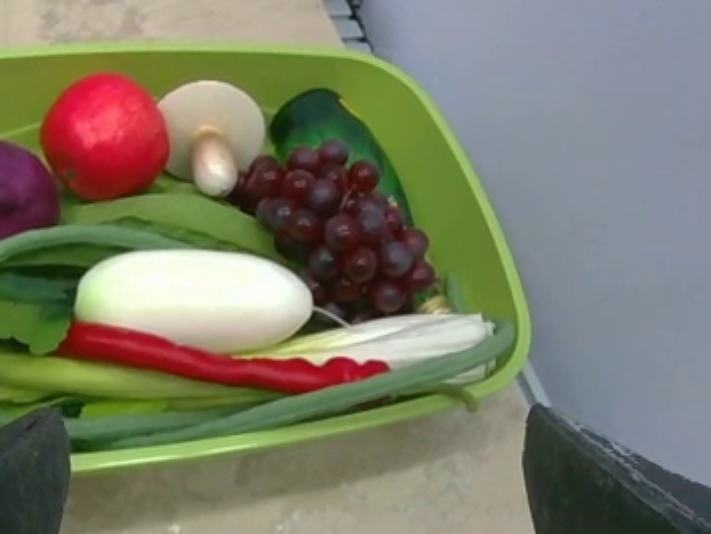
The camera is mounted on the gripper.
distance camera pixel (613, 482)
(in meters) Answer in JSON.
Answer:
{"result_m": 0.106}
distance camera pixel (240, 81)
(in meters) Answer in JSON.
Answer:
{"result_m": 0.555}
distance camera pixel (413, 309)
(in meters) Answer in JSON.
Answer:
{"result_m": 0.511}
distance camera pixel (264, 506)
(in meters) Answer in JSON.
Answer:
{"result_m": 0.457}
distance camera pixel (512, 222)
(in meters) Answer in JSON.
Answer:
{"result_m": 0.633}
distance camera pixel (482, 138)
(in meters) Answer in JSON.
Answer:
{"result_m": 0.657}
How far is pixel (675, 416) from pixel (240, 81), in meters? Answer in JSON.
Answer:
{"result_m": 0.364}
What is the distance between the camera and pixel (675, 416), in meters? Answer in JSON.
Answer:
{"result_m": 0.513}
